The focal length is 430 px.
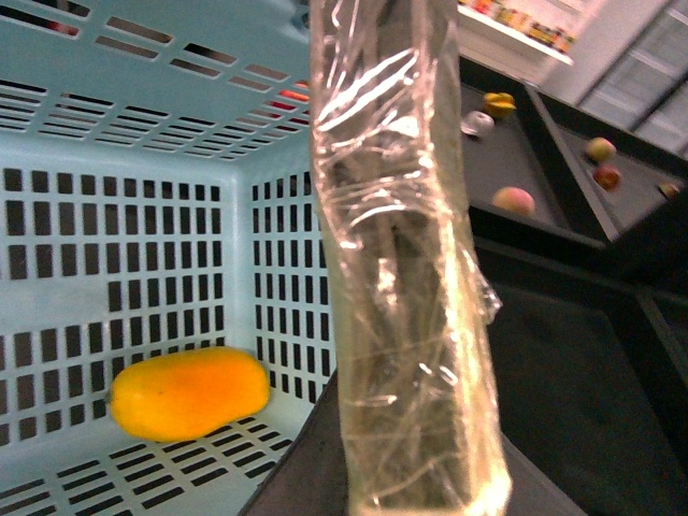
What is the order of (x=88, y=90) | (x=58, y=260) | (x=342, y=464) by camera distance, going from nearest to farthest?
(x=342, y=464) < (x=88, y=90) < (x=58, y=260)

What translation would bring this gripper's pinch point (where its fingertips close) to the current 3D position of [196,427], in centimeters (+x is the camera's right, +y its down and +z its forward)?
(-11.1, 9.3, 19.0)

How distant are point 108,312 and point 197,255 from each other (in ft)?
0.26

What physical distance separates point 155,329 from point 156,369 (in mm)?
41

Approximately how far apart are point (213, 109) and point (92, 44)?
0.220ft

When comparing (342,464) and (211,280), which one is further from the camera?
(211,280)

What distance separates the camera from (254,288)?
366 millimetres

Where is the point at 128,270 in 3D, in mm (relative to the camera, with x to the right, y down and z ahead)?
(-155, 4, 309)

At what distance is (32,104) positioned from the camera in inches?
8.40

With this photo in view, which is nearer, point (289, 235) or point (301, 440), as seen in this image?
point (301, 440)

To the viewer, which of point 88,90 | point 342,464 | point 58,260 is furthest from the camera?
point 58,260

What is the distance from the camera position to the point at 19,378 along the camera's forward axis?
0.28 m

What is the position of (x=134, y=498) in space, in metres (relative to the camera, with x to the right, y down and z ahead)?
(-0.124, 0.139, 0.253)

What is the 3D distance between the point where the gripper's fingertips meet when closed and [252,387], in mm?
242

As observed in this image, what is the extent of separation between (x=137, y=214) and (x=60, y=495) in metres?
0.19

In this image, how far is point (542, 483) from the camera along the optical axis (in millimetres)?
62

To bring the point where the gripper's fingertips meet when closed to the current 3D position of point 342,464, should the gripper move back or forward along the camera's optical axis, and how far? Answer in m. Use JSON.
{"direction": "back", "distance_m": 0.039}

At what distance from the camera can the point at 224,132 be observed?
10.74 inches

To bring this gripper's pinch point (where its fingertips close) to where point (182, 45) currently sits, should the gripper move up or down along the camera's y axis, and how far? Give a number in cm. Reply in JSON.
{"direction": "up", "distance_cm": 10.8}

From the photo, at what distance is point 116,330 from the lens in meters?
0.31

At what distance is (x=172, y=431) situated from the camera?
0.29 metres

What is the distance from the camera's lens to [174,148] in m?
0.31

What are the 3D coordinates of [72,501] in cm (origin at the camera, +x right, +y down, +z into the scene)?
(-15.7, 13.8, 24.7)

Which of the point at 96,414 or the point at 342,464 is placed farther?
the point at 96,414

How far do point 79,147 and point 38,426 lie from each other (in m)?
0.19

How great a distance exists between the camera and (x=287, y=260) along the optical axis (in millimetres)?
341

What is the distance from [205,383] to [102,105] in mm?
189
